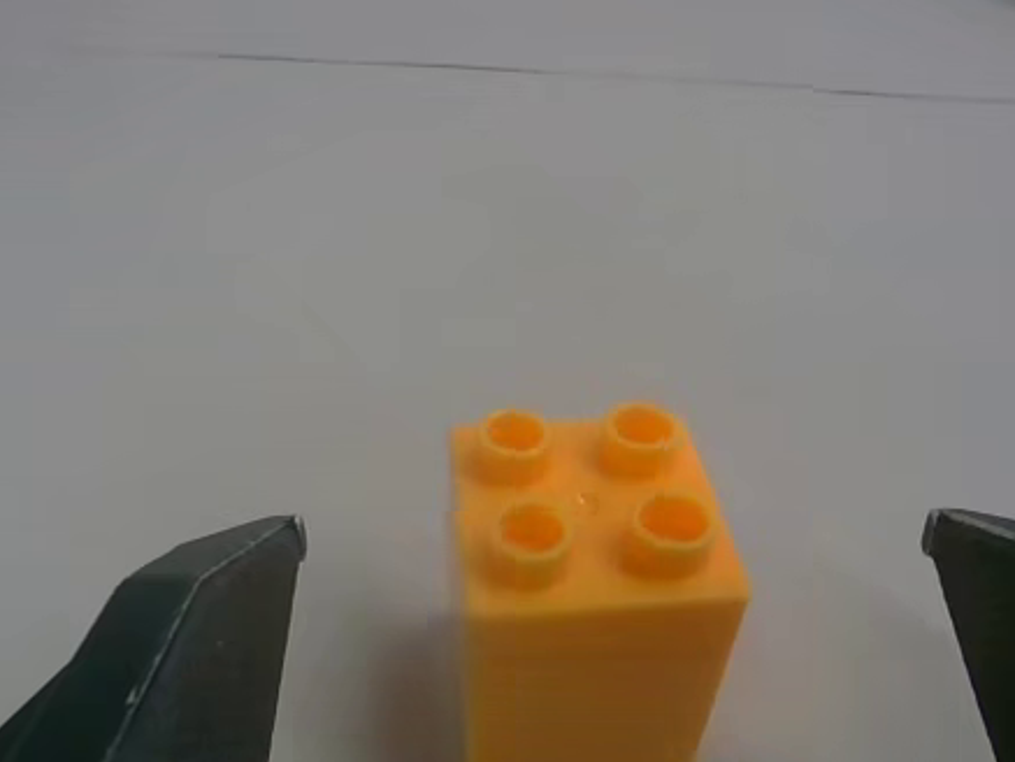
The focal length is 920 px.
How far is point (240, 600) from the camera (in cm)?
7.9
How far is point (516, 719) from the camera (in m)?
0.11
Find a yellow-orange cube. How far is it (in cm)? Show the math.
Position in the image: (588, 591)
Edge pixels: (461, 599), (749, 587)
Apparent size = sqrt((749 - 461)^2 + (599 - 587)^2) = 288 px
Real size ≈ 3.1 cm
Distance from the camera = focal length * real size / apparent size = 920 * 3.1 / 288 = 9.9 cm
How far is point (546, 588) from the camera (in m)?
0.10
